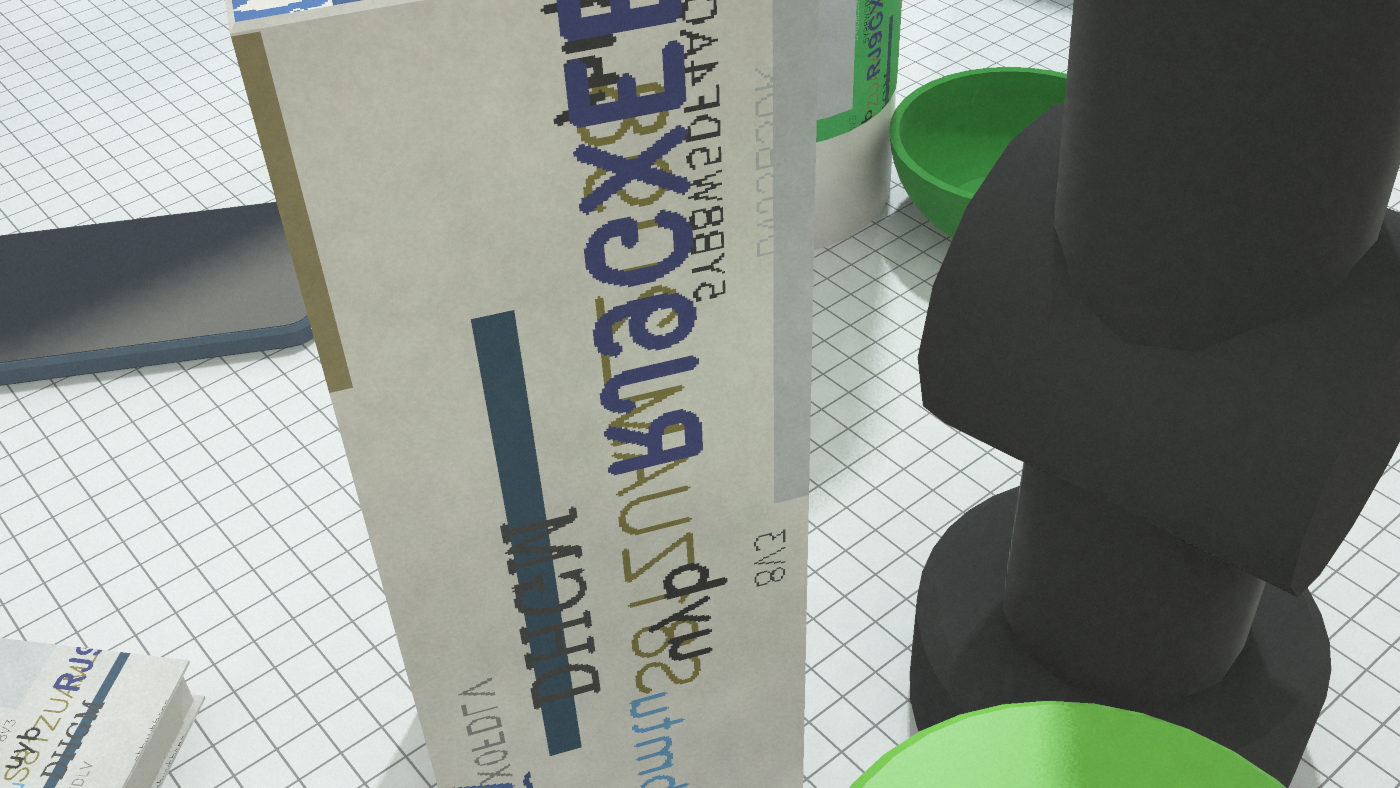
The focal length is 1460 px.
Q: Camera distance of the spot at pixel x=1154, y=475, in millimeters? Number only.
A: 238
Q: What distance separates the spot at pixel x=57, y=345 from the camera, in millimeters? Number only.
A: 430
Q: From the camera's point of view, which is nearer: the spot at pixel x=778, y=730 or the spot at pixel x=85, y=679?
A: spot at pixel x=778, y=730
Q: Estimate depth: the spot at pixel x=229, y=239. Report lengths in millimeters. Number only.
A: 467
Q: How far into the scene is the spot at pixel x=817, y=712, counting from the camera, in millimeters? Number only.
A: 334
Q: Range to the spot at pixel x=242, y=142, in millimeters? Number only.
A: 526
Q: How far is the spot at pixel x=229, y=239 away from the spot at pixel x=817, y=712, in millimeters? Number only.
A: 253
